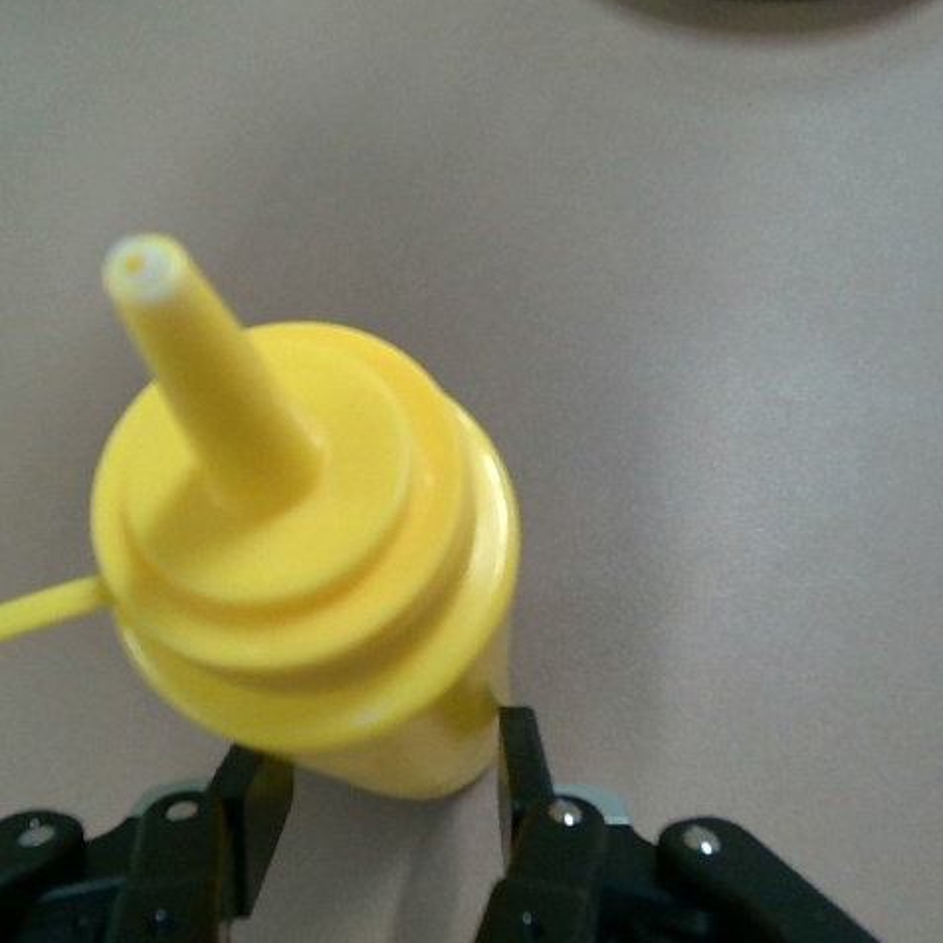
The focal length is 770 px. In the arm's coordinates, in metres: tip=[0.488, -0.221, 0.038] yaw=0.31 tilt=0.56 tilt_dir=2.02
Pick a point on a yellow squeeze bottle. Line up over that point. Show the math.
Yellow squeeze bottle: at (306, 518)
Spot straight below the gripper: (398, 749)
Error right in the image ≈ 0.004 m
Error up in the image ≈ 0.018 m
Image right, in the arm's axes = (cos(yaw), sin(yaw)) = (cos(0.31), sin(0.31)) = (0.952, 0.305)
Image up, in the arm's axes = (-sin(yaw), cos(yaw)) = (-0.305, 0.952)
Move = error right × image right + error up × image up = 0.004 × (0.952, 0.305) + 0.018 × (-0.305, 0.952) = (-0.002, 0.018) m
New position = tip + move = (0.488, -0.221) + (-0.002, 0.018) = (0.486, -0.203) m
Distance to move = √((-0.002)² + 0.018²) = 0.018 m
Lined up before moving (within 0.02 m)? 0.018 < 0.02, so yes
